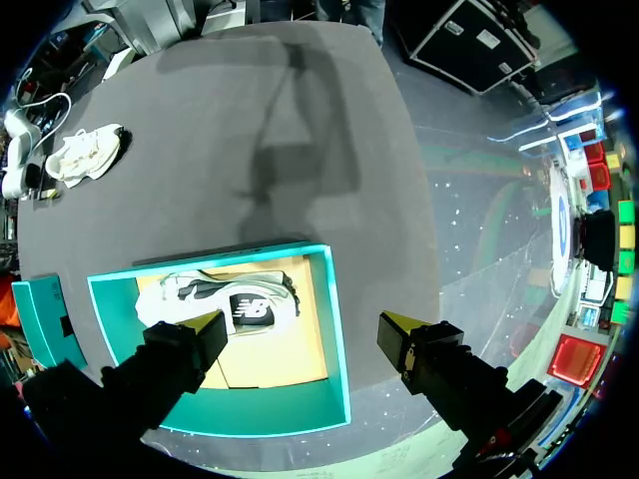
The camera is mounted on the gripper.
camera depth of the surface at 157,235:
32.5 centimetres
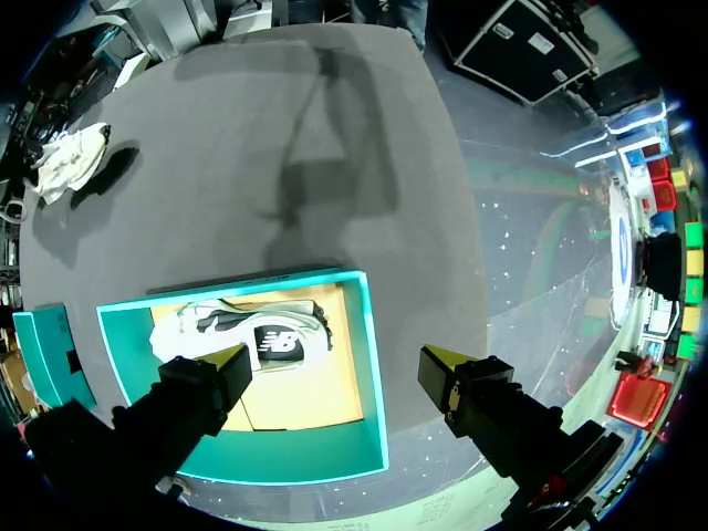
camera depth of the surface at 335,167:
36.5 centimetres
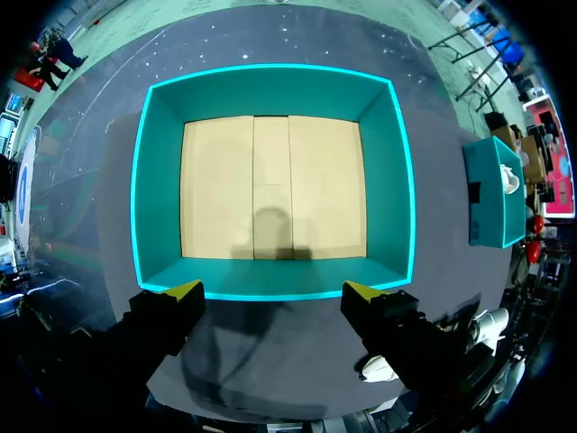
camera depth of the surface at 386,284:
20.5 centimetres
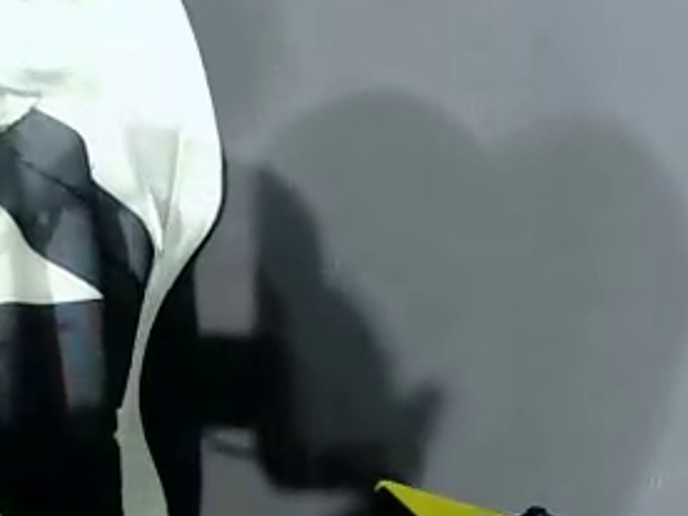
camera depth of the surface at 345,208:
15.4 centimetres
